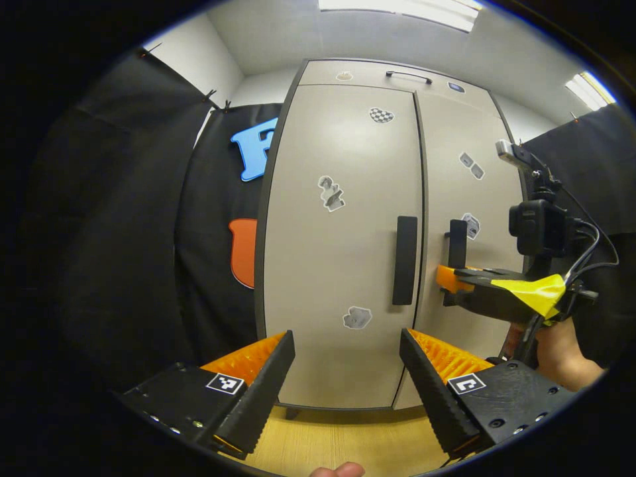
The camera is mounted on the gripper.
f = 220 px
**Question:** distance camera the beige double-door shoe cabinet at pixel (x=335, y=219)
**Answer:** 308 mm

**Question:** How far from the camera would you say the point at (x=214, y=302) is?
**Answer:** 657 mm

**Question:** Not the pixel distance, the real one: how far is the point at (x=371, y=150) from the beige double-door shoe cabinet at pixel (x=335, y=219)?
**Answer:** 143 mm

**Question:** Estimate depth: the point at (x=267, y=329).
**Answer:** 314 mm

